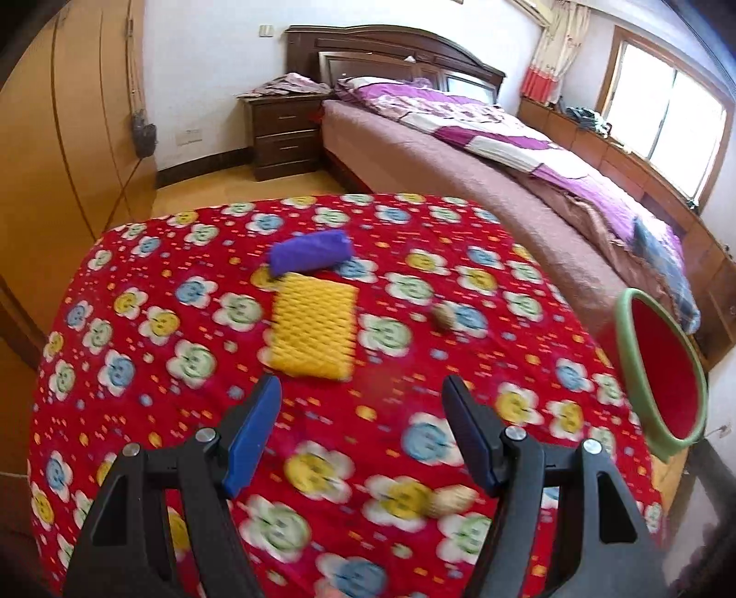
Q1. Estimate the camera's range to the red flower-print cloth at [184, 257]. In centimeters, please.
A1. about 24.0 cm

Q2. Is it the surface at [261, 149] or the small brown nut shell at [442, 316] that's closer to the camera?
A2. the small brown nut shell at [442, 316]

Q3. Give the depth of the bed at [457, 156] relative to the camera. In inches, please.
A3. about 34.0 in

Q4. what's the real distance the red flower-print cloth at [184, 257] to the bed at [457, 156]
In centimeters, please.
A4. about 93.7 cm

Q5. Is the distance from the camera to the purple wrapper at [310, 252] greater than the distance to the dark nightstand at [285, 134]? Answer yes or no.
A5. no

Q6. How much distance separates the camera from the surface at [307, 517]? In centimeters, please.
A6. about 12.1 cm

